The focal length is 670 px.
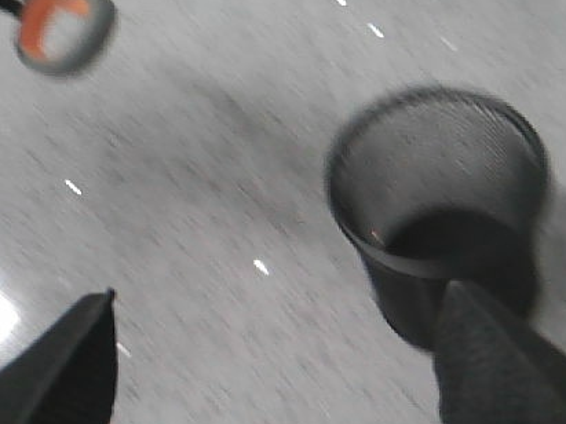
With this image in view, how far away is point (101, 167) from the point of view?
17.86 inches

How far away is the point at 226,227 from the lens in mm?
402

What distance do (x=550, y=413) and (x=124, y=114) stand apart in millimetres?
432

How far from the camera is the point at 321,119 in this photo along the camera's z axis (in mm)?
428

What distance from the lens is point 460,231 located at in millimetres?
349

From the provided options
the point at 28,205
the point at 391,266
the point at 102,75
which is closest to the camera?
the point at 391,266

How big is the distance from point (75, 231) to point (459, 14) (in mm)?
289

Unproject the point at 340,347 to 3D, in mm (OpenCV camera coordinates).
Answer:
(29, 68, 346)

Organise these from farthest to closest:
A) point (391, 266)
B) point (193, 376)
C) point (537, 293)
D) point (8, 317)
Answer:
point (8, 317) > point (193, 376) > point (537, 293) > point (391, 266)

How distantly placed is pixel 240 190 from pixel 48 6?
0.187m

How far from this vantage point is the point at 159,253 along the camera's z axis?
0.405m

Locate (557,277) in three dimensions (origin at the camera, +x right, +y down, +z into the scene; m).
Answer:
(0.134, 0.032, 0.337)

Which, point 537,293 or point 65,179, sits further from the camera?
point 65,179

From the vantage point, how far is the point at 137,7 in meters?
0.537

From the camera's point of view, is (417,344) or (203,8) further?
(203,8)

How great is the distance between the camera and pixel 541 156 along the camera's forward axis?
26.3cm

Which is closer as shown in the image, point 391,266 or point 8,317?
point 391,266

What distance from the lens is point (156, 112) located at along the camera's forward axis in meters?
0.469

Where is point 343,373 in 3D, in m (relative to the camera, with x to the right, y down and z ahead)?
(0.030, 0.079, 0.339)

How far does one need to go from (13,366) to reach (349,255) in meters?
0.293

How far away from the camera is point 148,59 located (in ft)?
1.642

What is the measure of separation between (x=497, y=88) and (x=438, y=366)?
12.73 inches

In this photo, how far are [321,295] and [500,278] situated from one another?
0.105 m
